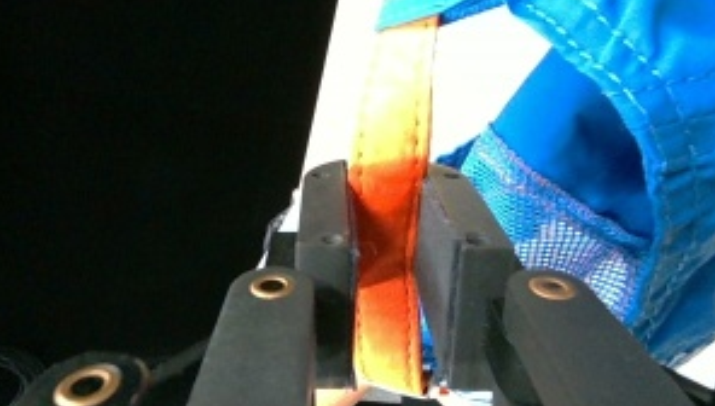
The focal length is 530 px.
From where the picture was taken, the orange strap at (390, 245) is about 4.5 inches away.
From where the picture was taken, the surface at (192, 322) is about 57.2 inches away.
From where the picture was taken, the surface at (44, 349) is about 50.6 inches away.
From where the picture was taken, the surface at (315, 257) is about 3.1 inches away.
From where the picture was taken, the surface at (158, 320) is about 55.1 inches away.
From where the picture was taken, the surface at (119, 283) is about 51.4 inches away.
